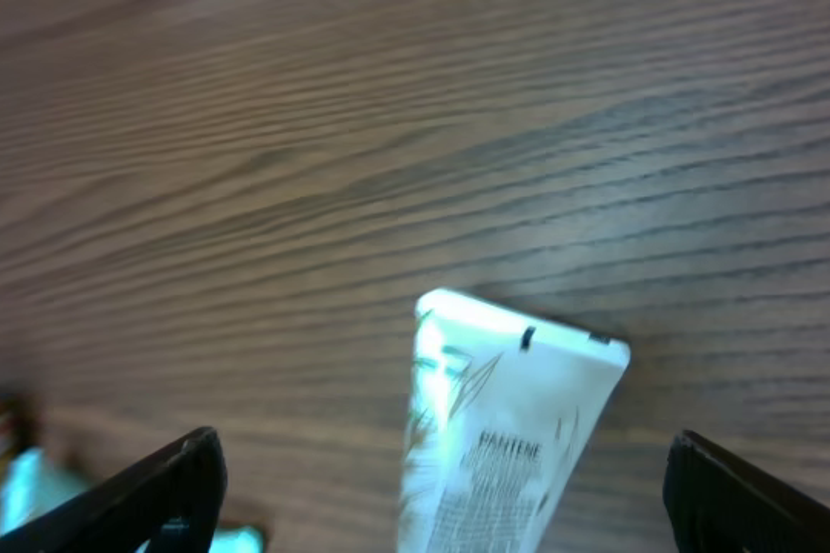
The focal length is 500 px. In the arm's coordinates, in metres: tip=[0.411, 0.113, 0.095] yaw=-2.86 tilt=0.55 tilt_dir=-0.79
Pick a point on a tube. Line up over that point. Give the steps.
Tube: at (517, 375)
Spot straight below the gripper: (499, 396)
Offset right in the picture ≈ 0.005 m
Offset up in the picture ≈ 0.006 m
Picture right, in the arm's axes = (cos(yaw), sin(yaw)) = (cos(-2.86), sin(-2.86)) = (-0.961, -0.278)
Picture up, in the arm's axes = (-sin(yaw), cos(yaw)) = (0.278, -0.961)
Move = offset right * picture right + offset up * picture up = 0.005 * (-0.961, -0.278) + 0.006 * (0.278, -0.961) = (-0.003, -0.007) m
New position = tip + move = (0.411, 0.113) + (-0.003, -0.007) = (0.408, 0.106) m
Distance to move = sqrt((-0.003)^2 + (-0.007)^2) = 0.008 m
Lined up to begin with (within 0.02 m)? 0.008 < 0.02, so yes
